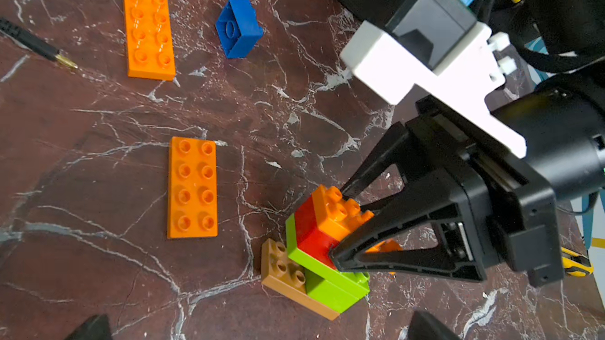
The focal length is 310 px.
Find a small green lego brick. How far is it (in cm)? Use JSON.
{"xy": [353, 283], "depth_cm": 18.0}
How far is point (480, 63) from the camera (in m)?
0.13
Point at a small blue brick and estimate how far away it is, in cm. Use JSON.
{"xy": [239, 31], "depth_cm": 20.8}
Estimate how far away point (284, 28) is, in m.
0.27
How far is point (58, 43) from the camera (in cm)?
15.7
